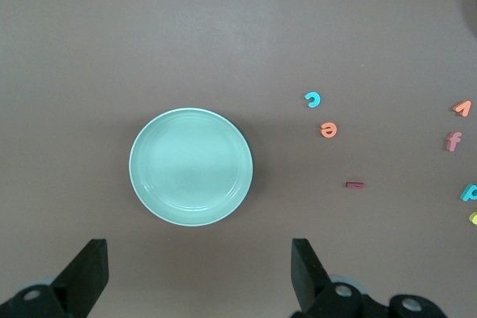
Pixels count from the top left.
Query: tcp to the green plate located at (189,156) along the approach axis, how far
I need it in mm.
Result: Approximately 356 mm.
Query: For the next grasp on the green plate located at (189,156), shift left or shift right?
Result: Left.
